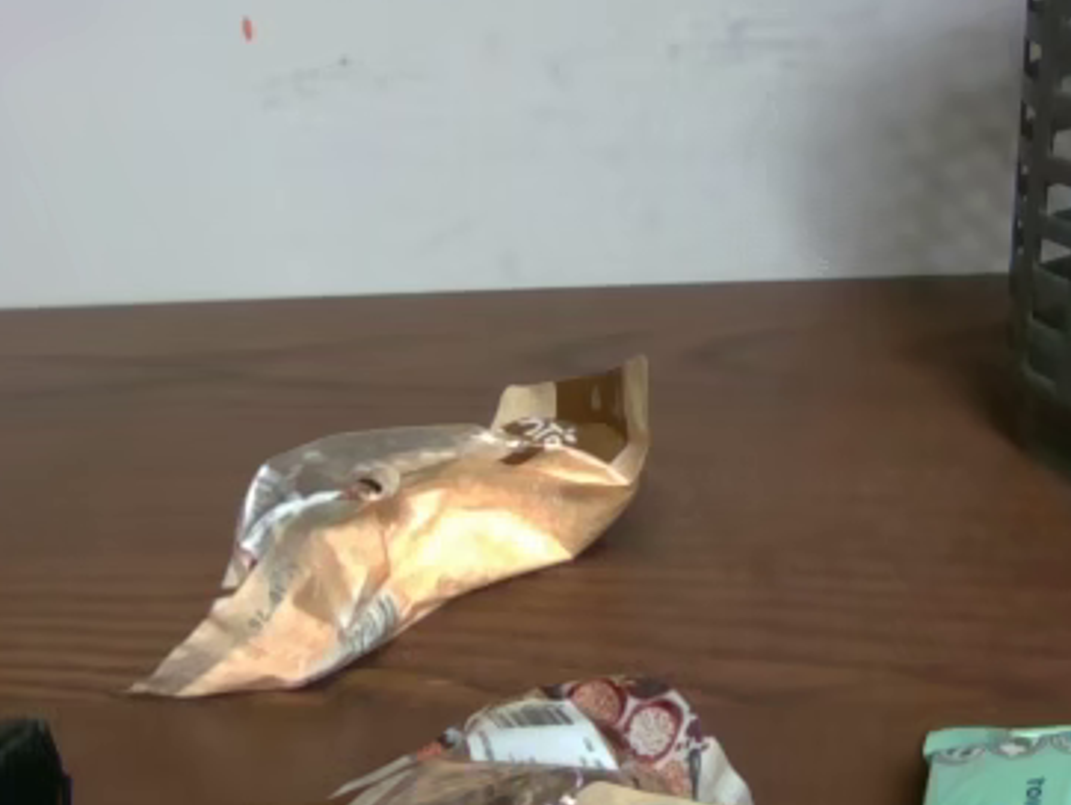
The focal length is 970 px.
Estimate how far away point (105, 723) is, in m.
0.325
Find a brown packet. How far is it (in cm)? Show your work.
Pixel: (403, 513)
Edges: (210, 609), (645, 402)
Apparent size = √((645 - 210)² + (609 - 402)²) = 482 px
True size ≈ 16.5 cm
Distance from the camera = focal length × true size / apparent size = 970 × 16.5 / 482 = 33.2 cm
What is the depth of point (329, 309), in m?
0.617
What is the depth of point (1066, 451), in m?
0.410
